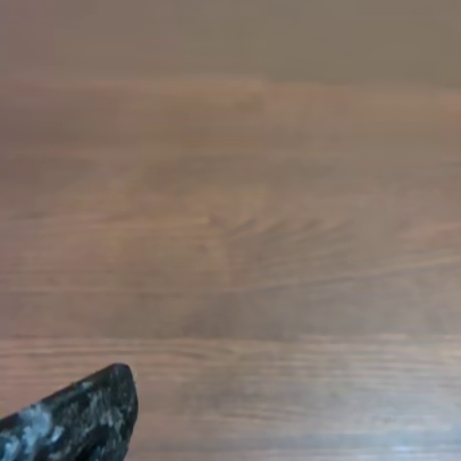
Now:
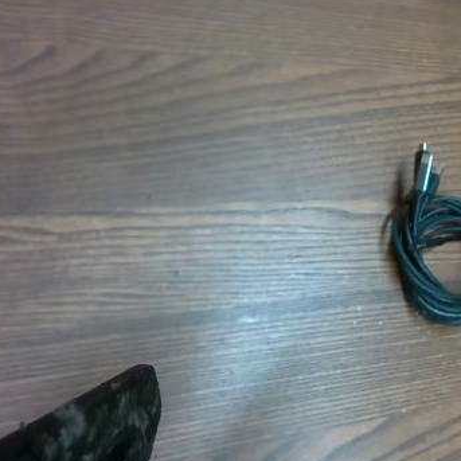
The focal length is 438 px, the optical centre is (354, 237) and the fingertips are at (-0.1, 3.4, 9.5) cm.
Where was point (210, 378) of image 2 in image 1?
out of view
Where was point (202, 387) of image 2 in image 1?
out of view
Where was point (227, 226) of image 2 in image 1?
[380, 354]
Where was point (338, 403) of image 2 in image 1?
out of view
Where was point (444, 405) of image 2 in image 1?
out of view
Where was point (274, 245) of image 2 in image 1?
[424, 374]
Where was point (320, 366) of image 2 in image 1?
out of view
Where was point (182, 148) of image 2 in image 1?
[341, 288]
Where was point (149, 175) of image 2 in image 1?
[314, 309]
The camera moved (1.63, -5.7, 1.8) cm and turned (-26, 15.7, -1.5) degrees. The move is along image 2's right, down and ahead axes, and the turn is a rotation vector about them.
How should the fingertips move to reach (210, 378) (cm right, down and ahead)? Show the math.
Same point in image 1: out of view, so can't triangulate
Depth ≈ 28.0 cm
Right of the camera = (x − centre x) × depth ÷ focal length = (210 − 354) × 28.0 ÷ 438 = -9.2 cm
Down from the camera = (y − centre y) × depth ÷ focal length = (378 − 237) × 28.0 ÷ 438 = 9.0 cm
Offset = (right, down, depth) − fingertips = (-9.2, 9.0, 28.0) − (-0.1, 3.4, 9.5) = (-9.1, 5.6, 18.5) cm
Would the fingertips close on that exact spot? no
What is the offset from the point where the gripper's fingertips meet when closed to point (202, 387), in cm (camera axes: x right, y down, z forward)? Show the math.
Same point in image 1: out of view, so can't triangulate
Depth ≈ 27.7 cm
Right of the camera = (x − centre x) × depth ÷ focal length = (202 − 354) × 27.7 ÷ 438 = -9.6 cm
Down from the camera = (y − centre y) × depth ÷ focal length = (387 − 237) × 27.7 ÷ 438 = 9.5 cm
Offset = (right, down, depth) − fingertips = (-9.6, 9.5, 27.7) − (-0.1, 3.4, 9.5) = (-9.5, 6.1, 18.2) cm
Would the fingertips close on that exact spot? no
